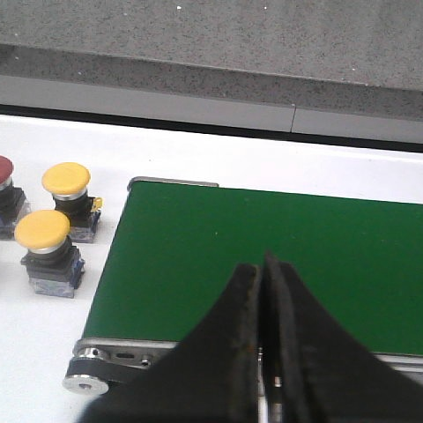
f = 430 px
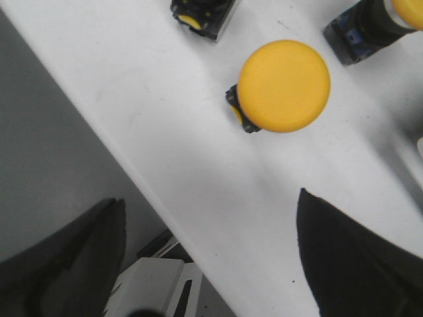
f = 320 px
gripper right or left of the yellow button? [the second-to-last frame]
right
